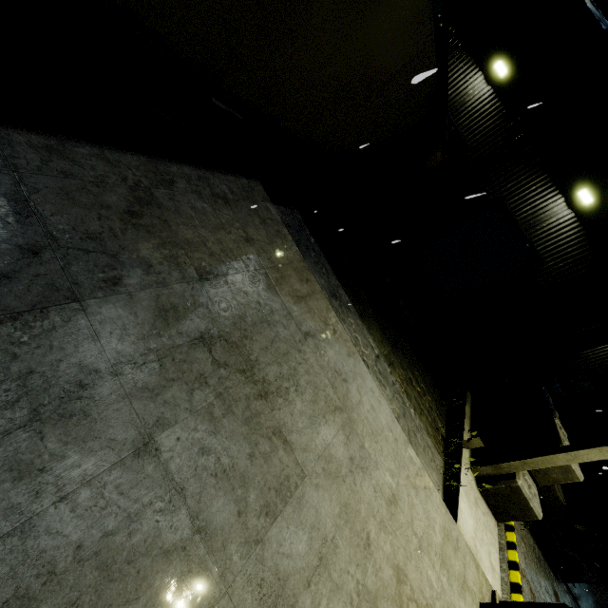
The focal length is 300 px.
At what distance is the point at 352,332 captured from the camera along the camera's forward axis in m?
7.04

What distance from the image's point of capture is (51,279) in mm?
2379

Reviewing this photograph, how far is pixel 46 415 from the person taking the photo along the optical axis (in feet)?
6.52

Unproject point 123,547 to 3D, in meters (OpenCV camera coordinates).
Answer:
(-1.17, 1.58, 1.97)

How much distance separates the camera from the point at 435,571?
13.9 feet

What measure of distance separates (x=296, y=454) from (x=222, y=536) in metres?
1.12

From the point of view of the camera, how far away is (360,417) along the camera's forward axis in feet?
15.1

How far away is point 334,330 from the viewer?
207 inches

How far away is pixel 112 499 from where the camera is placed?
80.3 inches

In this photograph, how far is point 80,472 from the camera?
198cm

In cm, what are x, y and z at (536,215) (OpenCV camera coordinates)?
(804, -307, 1052)

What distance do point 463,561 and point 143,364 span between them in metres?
5.79

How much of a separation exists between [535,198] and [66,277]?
1314 cm

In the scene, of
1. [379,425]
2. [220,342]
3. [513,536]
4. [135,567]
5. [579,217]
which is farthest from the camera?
[579,217]

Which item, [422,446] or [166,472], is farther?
[422,446]

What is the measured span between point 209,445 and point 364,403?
2853 millimetres

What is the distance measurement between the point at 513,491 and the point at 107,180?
31.1ft

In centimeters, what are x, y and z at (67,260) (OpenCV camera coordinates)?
(-197, -36, 253)

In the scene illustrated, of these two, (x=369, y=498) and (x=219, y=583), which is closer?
(x=219, y=583)

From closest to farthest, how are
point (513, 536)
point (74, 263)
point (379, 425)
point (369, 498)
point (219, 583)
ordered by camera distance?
point (219, 583)
point (74, 263)
point (369, 498)
point (379, 425)
point (513, 536)

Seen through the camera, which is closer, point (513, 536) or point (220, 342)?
point (220, 342)

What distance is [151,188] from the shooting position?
3613 mm

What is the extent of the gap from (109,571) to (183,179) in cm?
406
